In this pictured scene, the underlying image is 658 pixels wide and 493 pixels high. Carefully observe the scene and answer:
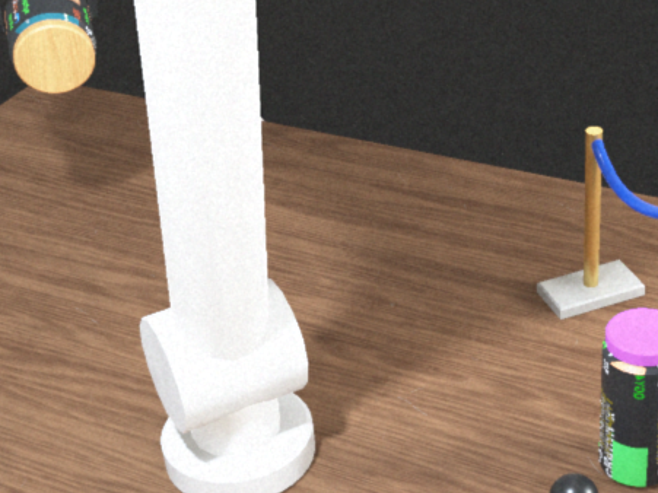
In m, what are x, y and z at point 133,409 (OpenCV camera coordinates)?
(-0.191, 0.159, 1.343)

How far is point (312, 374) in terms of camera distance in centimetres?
136.3

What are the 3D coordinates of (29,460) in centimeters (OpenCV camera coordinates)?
(-28.1, 20.1, 129.4)

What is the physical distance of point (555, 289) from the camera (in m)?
1.42

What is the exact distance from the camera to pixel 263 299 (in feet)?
3.73

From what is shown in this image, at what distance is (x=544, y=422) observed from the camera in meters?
1.27

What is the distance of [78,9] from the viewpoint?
1.45 m

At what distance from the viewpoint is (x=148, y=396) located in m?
1.36

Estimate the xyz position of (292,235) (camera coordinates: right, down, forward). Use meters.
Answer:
(-0.042, -0.012, 1.580)

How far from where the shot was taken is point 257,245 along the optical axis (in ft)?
3.57

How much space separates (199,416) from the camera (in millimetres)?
1162

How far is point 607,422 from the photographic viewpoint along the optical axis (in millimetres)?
1164
